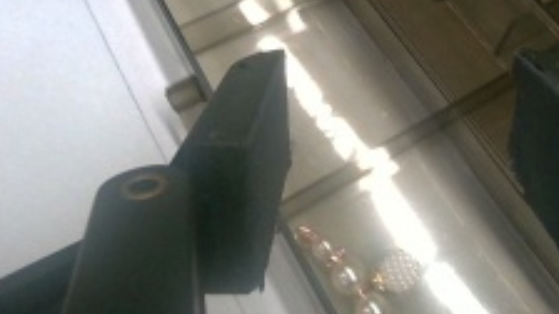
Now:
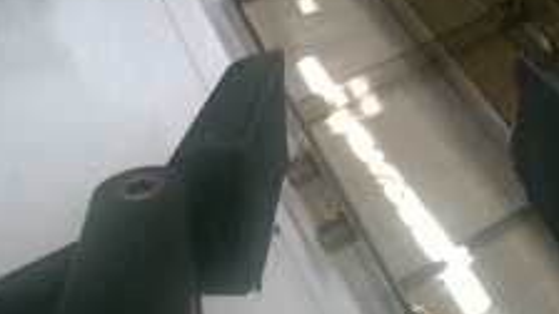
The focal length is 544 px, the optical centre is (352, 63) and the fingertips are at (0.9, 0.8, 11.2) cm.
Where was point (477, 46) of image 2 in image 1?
out of view
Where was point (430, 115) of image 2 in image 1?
[330, 41]
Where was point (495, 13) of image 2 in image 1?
out of view
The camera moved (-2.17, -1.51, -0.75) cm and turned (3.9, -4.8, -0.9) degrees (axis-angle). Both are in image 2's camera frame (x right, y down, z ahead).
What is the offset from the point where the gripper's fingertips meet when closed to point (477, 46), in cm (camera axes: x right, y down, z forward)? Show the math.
In image 1: out of view, so can't triangulate
Depth by eye: about 22.1 cm
Right of the camera = (x - centre x) * depth / focal length = (477 - 352) * 22.1 / 544 = 5.1 cm
Down from the camera = (y - centre y) * depth / focal length = (46 - 63) * 22.1 / 544 = -0.7 cm
Offset = (right, down, depth) - fingertips = (5.1, -0.7, 22.1) - (0.9, 0.8, 11.2) = (4.2, -1.5, 10.9) cm
Between the fingers? no
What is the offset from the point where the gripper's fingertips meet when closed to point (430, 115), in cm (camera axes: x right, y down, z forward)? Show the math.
In image 1: (330, 41)
Lens distortion: small
Corrected for the turn = (330, 41) rotated by (-3.9, 4.8, 0.9) degrees = (376, 78)
Parallax in x = 376 - 430 = -54 px
Pixels from centre = 376 - 352 = 24 px
Depth = (focal length * move right - pixels from centre * move ahead) / parallax = (544 * (-2.17) - 24 * (-0.75)) / (-54) = (-1180.48 - (-18)) / (-54) = -1162.48 / (-54) = 21.5 cm
Right of the camera = (x - centre x) * depth / focal length = (430 - 352) * 21.5 / 544 = 3.1 cm
Down from the camera = (y - centre y) * depth / focal length = (115 - 63) * 21.5 / 544 = 2.1 cm
Offset = (right, down, depth) - fingertips = (3.1, 2.1, 21.5) - (0.9, 0.8, 11.2) = (2.2, 1.3, 10.3) cm
Between the fingers? no
